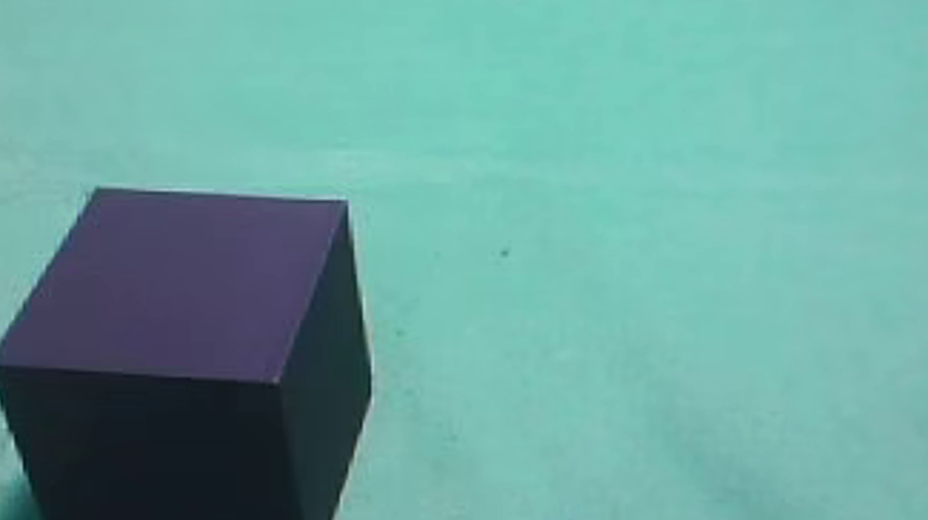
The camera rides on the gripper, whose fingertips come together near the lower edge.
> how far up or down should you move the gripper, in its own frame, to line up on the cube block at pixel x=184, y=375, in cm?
Down by 5.4 centimeters.
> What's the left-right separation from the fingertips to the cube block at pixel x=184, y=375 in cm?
Left by 5.5 centimeters.
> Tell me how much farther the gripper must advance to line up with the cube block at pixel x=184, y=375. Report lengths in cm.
~11.7 centimeters.
